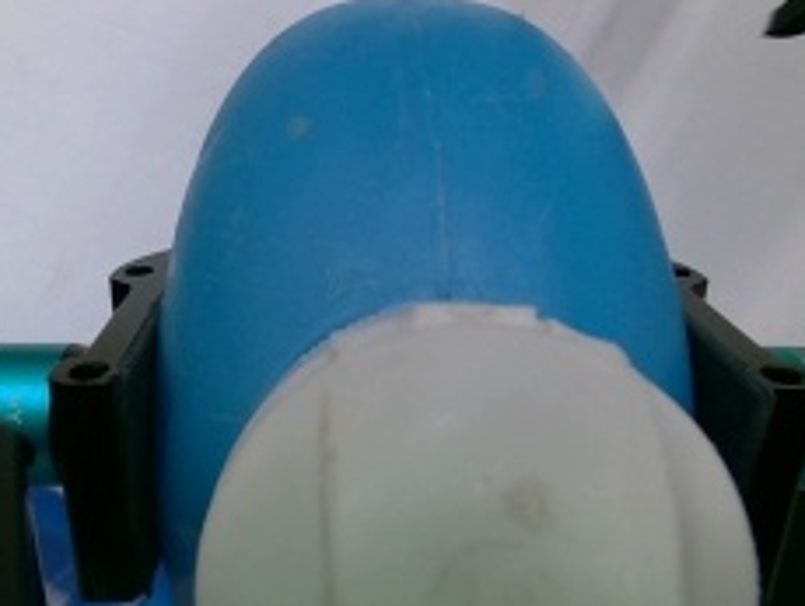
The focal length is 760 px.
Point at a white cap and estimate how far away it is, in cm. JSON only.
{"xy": [477, 551], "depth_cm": 5.2}
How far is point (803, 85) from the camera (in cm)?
37.0
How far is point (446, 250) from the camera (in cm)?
7.5
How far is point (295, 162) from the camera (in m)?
0.082
